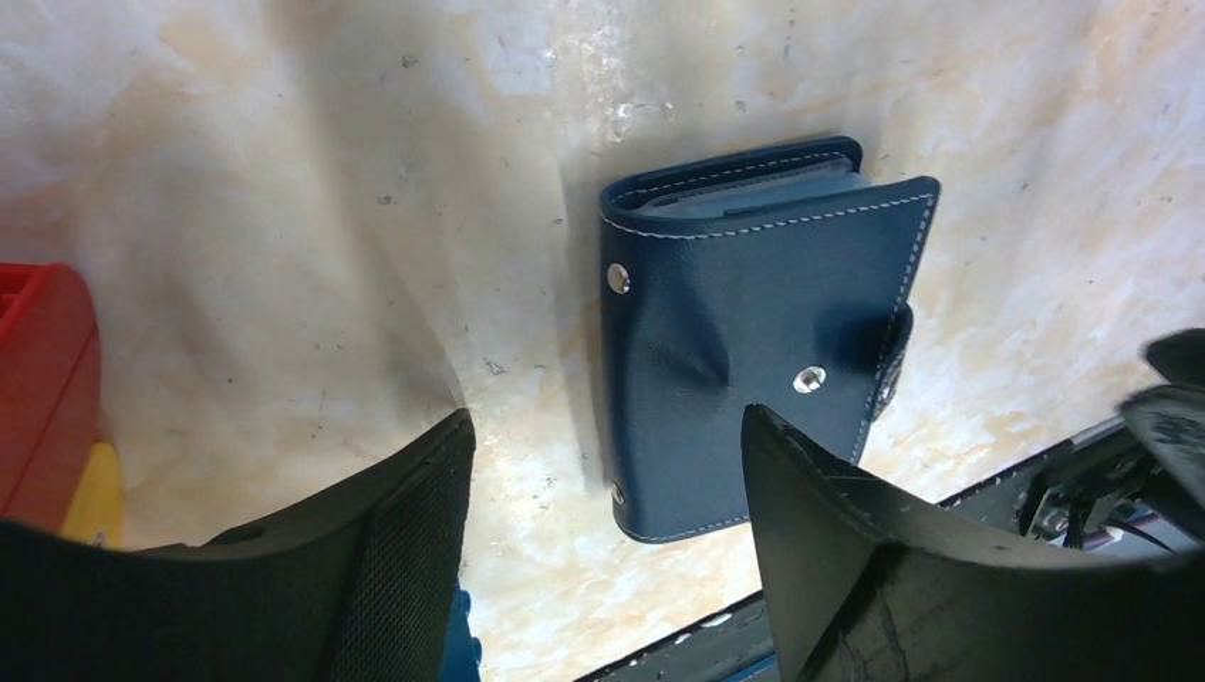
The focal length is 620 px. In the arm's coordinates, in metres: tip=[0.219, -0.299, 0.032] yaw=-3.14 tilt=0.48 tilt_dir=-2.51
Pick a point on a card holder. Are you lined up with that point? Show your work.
Card holder: pixel (759, 313)
Where the gripper would land: (604, 407)
Gap right in the picture: about 0.035 m
Gap up in the picture: about 0.026 m
Picture right, in the arm's axes = (cos(yaw), sin(yaw)) = (cos(-3.14), sin(-3.14)) = (-1.000, -0.002)
Picture up, in the arm's axes = (-sin(yaw), cos(yaw)) = (0.002, -1.000)
Move = gap right * picture right + gap up * picture up = 0.035 * (-1.000, -0.002) + 0.026 * (0.002, -1.000) = (-0.035, -0.026) m
New position = tip + move = (0.219, -0.299) + (-0.035, -0.026) = (0.184, -0.325) m
Distance to move = sqrt((-0.035)^2 + (-0.026)^2) = 0.044 m
Lined up (within 0.02 m)? 0.044 >= 0.02, so no
